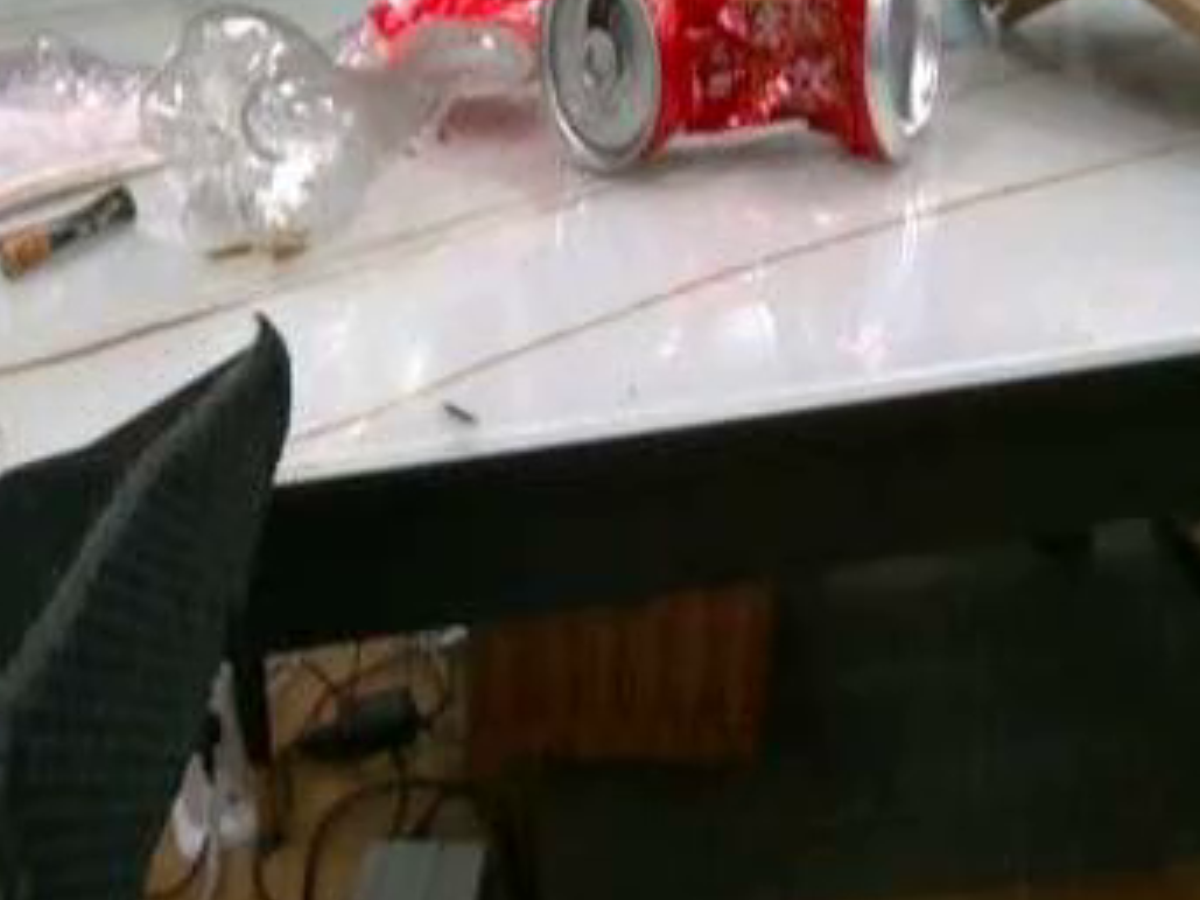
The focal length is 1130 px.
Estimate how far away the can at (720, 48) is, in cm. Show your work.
True span ~ 13.0 cm
Edge pixels: (544, 55), (939, 40)
Span in pixels = sqrt((939 - 544)**2 + (55 - 40)**2) = 395 px
Depth = focal length * true span / span in pixels = 1130 * 13.0 / 395 = 37.2 cm
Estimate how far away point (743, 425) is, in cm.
26.1
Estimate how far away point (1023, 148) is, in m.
0.371
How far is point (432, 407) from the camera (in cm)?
26.7
